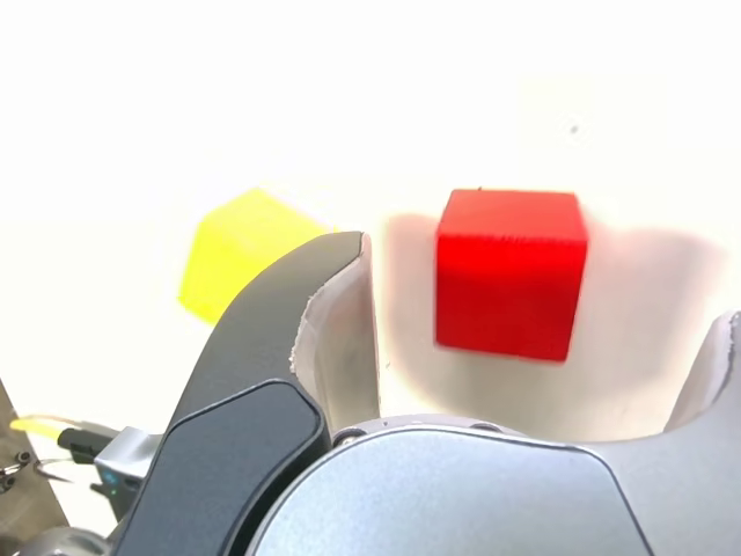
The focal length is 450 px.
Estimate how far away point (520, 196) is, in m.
0.148
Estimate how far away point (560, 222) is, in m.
0.129
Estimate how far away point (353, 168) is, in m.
0.166
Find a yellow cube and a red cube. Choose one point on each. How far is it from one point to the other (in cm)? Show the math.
Yellow cube: pixel (237, 262), depth ≈ 15.1 cm
Red cube: pixel (511, 273), depth ≈ 12.8 cm
Offset in the image plane ≈ 8.4 cm
Depth offset = 15.1 − 12.8 = 2.3 cm
Straight-line distance = √(offset in the image plane² + depth offset²) = √(8.4² + 2.3²) = 8.7 cm
